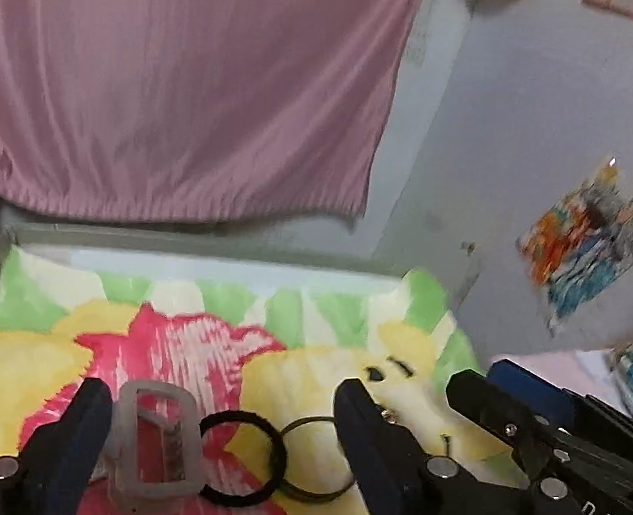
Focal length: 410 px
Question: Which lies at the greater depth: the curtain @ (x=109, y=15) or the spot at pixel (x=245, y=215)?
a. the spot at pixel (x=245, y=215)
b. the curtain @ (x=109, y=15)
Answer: a. the spot at pixel (x=245, y=215)

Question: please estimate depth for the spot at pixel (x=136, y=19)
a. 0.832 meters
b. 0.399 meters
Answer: a. 0.832 meters

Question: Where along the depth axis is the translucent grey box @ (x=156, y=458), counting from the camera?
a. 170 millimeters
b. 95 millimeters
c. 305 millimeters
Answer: a. 170 millimeters

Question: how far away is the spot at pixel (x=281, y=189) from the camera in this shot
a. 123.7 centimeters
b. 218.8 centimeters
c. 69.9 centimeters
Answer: a. 123.7 centimeters

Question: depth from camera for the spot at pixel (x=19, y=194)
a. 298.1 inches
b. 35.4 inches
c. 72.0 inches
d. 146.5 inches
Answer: b. 35.4 inches

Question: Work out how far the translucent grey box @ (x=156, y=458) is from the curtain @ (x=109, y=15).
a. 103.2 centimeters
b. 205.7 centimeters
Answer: a. 103.2 centimeters

